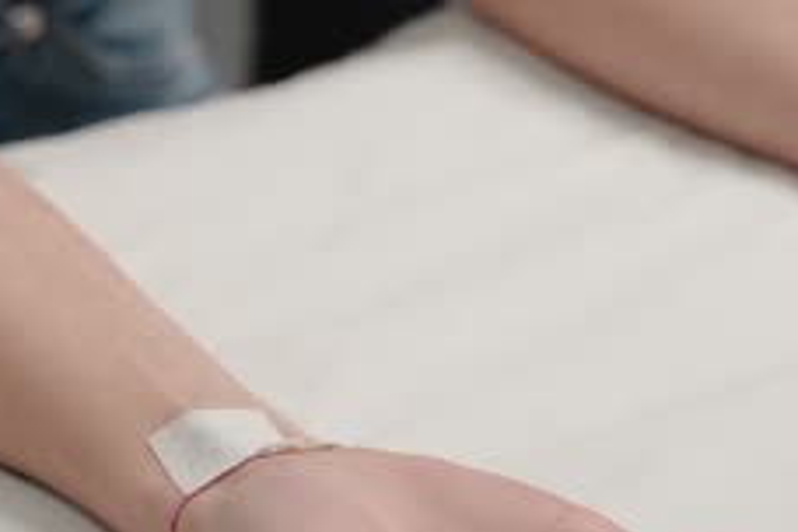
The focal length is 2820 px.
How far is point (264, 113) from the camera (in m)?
0.92
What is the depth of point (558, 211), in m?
0.88
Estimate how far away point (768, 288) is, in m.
0.84
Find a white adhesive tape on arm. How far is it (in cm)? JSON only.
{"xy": [211, 442], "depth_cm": 75.3}
